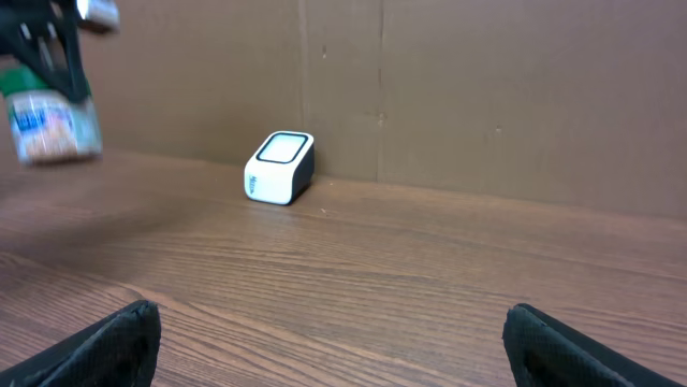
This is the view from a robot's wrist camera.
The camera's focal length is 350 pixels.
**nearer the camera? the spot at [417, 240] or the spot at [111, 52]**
The spot at [417, 240]

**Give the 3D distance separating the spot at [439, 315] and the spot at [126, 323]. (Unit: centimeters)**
32.1 centimetres

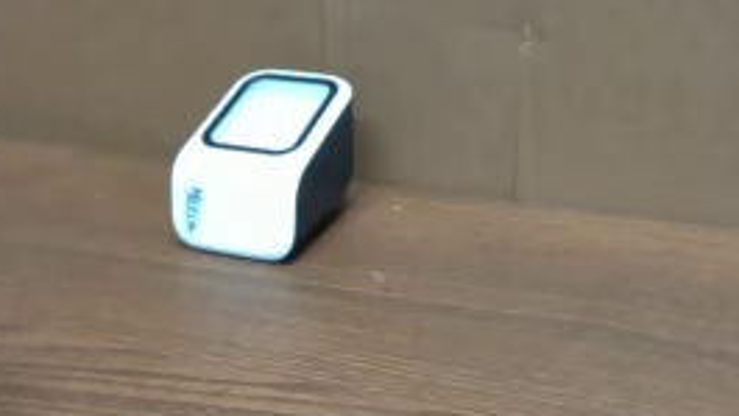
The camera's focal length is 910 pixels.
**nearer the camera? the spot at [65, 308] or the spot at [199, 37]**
The spot at [65, 308]

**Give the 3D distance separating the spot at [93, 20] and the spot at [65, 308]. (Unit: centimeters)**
31.1 centimetres

